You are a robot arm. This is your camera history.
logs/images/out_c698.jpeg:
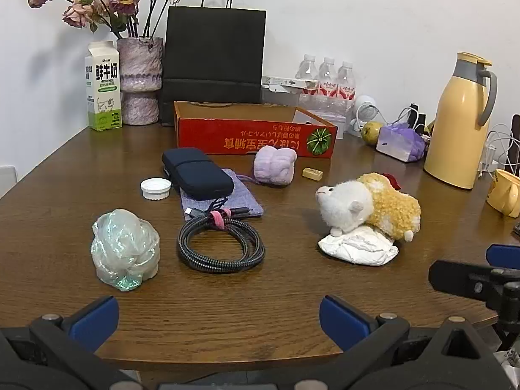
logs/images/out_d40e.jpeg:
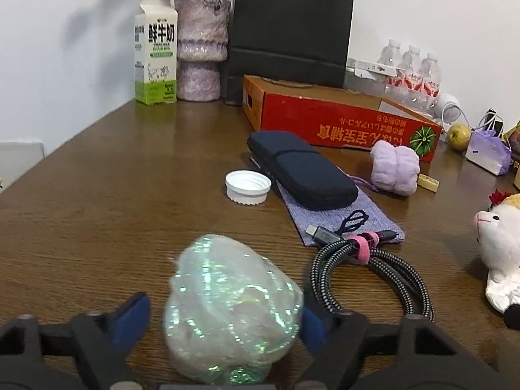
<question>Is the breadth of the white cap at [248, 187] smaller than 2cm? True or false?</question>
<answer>False.</answer>
